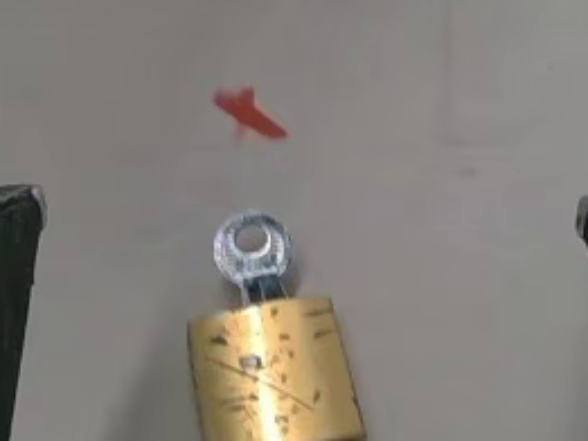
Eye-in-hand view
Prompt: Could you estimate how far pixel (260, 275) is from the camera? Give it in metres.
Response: 0.140 m

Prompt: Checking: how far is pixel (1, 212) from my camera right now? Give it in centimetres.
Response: 8.7 cm

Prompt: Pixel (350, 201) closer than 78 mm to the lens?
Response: No

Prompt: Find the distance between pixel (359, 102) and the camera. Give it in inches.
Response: 6.3 in

